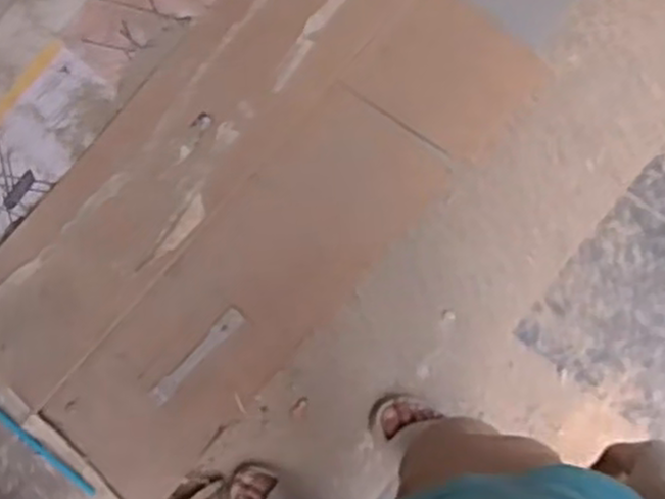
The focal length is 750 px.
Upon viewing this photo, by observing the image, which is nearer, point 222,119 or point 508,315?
point 222,119

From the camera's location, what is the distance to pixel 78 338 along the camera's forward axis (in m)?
1.060

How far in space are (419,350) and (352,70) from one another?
0.456 metres

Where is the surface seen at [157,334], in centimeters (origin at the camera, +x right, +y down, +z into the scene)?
(-25.7, 12.6, 108.3)

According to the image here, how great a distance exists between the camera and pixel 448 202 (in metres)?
1.309

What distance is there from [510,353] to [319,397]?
0.309 m

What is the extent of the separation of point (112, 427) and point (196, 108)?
0.493 metres

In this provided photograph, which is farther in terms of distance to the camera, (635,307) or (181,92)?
(635,307)

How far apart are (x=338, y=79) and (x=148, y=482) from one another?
66.4cm

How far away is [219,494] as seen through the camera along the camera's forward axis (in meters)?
1.198

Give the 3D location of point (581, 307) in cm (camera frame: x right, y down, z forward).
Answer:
(36.6, 9.3, 134.0)

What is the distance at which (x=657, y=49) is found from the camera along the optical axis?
1435mm

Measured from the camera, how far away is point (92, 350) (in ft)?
3.488

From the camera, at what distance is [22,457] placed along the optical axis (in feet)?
3.341

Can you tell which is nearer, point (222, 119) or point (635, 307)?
point (222, 119)

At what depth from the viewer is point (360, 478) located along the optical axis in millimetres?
1233

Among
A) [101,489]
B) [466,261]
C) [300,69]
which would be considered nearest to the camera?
[101,489]

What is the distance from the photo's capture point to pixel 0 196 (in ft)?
3.531

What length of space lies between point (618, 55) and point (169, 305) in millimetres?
859

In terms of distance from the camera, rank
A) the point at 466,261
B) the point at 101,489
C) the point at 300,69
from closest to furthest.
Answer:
the point at 101,489, the point at 300,69, the point at 466,261

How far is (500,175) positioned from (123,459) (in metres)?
0.756

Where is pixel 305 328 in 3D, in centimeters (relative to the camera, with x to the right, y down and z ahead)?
(-4.7, 11.8, 114.5)

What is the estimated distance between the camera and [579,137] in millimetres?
1388
